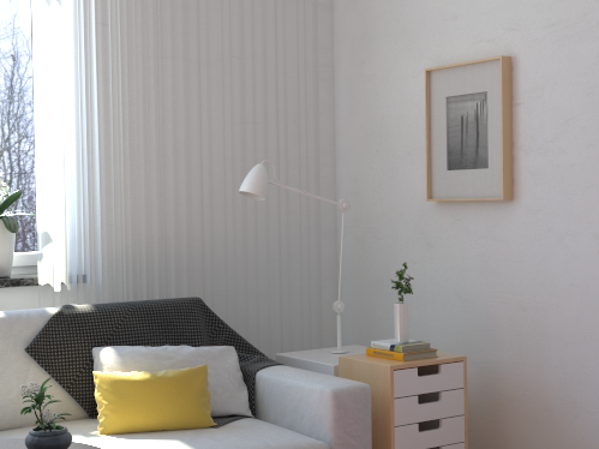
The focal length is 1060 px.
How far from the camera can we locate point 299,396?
3.56 meters

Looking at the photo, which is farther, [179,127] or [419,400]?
[179,127]

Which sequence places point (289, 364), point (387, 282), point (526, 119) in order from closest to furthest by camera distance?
1. point (526, 119)
2. point (289, 364)
3. point (387, 282)

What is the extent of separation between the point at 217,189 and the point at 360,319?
34.6 inches

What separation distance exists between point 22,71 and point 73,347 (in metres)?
1.22

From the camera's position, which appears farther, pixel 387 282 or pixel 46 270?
pixel 387 282

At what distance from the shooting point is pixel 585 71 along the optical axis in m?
3.59

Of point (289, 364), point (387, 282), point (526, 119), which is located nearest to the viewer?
point (526, 119)

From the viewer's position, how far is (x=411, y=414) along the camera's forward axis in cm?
363

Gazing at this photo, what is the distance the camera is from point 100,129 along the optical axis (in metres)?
4.12

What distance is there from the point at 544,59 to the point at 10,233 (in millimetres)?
2067

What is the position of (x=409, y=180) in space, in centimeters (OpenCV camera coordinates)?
(46, -18, 437)

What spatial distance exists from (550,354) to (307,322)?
4.01ft

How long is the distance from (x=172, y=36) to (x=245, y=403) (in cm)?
151

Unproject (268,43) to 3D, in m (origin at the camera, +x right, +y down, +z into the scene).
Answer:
(-0.13, -0.77, 4.54)

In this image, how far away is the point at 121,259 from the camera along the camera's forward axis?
4.14 meters

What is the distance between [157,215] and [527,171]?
4.75ft

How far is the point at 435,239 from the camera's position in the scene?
4254 millimetres

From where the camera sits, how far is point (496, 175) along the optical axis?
389cm

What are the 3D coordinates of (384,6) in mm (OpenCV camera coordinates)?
(360, -918, 4487)

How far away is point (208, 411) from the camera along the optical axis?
3.51 meters

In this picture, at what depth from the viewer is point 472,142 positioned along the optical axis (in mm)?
3997

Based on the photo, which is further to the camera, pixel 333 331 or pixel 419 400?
pixel 333 331
